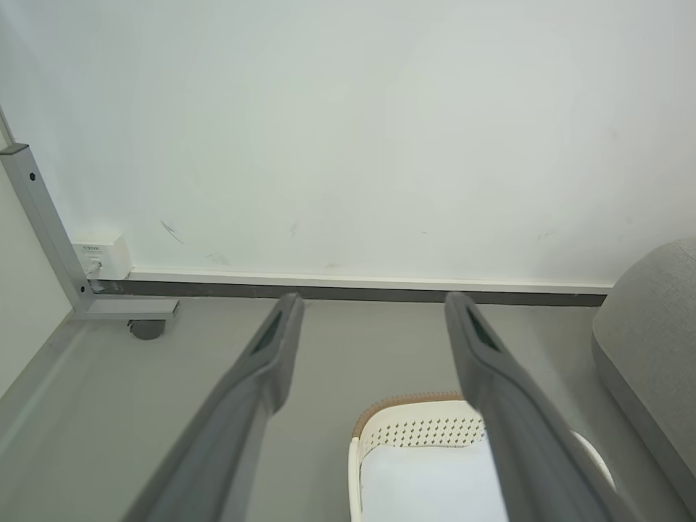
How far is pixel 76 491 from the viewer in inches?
19.31

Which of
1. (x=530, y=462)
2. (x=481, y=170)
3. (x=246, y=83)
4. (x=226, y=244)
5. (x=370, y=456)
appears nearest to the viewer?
(x=530, y=462)

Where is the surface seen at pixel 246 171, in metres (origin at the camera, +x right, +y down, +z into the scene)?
(-0.193, -0.172, 0.700)

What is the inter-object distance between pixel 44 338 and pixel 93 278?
0.622ft

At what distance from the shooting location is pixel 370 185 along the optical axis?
71.9 centimetres

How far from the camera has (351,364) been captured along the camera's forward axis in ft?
2.33

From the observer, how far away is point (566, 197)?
73.2 cm

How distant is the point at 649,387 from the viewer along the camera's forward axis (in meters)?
0.52

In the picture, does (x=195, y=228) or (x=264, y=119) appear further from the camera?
(x=195, y=228)

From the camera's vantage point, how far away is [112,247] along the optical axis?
0.74 meters

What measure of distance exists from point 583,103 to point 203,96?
2.243ft

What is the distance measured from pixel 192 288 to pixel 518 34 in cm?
82.0

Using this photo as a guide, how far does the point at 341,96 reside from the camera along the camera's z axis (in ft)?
2.07

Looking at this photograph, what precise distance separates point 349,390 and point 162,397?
0.33 metres

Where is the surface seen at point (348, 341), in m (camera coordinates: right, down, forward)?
(0.002, 0.175, 0.760)

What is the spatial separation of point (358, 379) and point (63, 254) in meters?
0.57

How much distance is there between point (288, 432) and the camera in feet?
1.91

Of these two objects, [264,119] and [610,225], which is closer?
[264,119]

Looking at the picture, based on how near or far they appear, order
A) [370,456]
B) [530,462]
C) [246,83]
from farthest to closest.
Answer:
[246,83], [370,456], [530,462]

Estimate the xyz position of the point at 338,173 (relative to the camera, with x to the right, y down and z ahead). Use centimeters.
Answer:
(-1.8, -17.1, 70.5)

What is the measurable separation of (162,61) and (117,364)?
54.9cm

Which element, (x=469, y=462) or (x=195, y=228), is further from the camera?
(x=195, y=228)

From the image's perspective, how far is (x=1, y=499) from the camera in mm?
473
